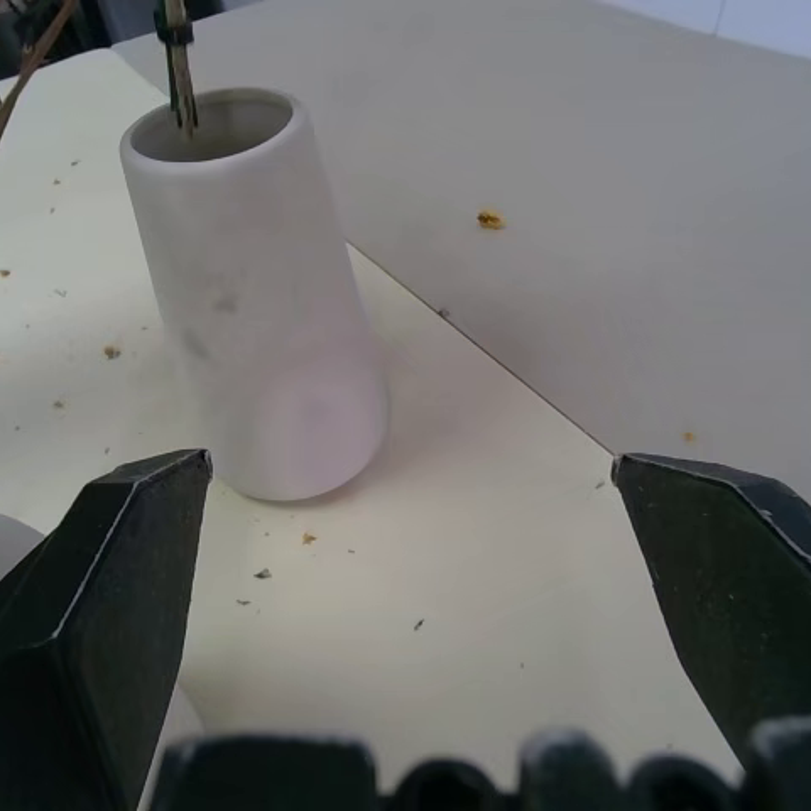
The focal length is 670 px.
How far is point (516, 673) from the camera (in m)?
0.217
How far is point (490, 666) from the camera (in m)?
0.220
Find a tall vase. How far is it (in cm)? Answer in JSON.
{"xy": [254, 294], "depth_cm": 20.5}
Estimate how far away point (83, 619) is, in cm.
6.1
